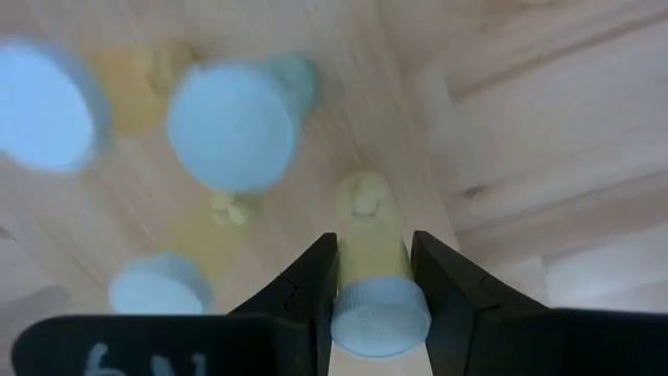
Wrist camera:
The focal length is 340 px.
The yellow bottle near (367, 235) — depth? In inches, please.

3.9 in

Could you estimate how far the point at (519, 233) is from the camera? In inches, please.

8.0 in

Give the depth of the point at (158, 36) relative to the camera. In inches, please.

4.6 in

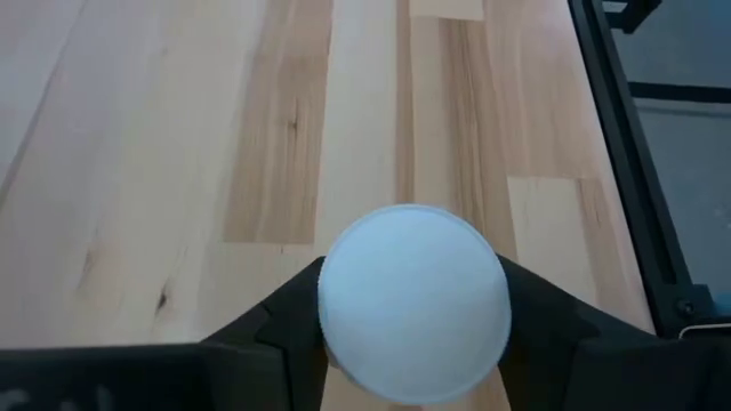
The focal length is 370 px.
The white cap near (331, 308) — depth? In inches, please.

3.2 in

Could you estimate how far the point at (520, 93) is from the camera? In inches, please.

7.6 in

Give the depth of the point at (661, 61) relative to the camera. In inches, please.

48.1 in

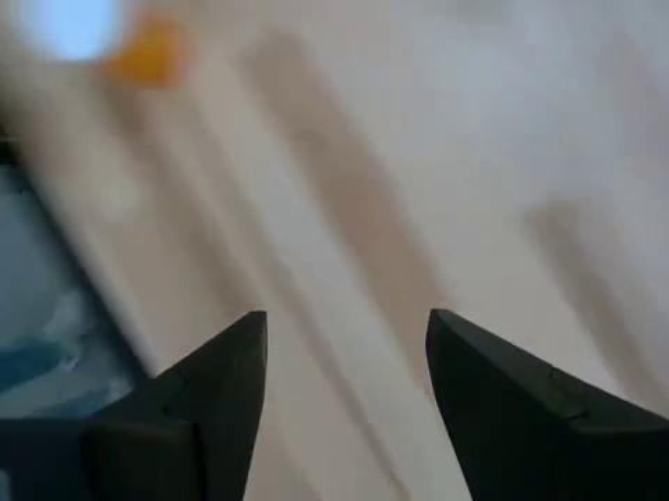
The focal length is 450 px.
The point at (7, 57) — depth? In inches, please.

10.0 in

Could you estimate how far the point at (75, 139) is from the camera? In inches, please.

10.1 in

Give the depth of the orange bottle near (141, 50) relative to the camera. In inches, please.

9.1 in

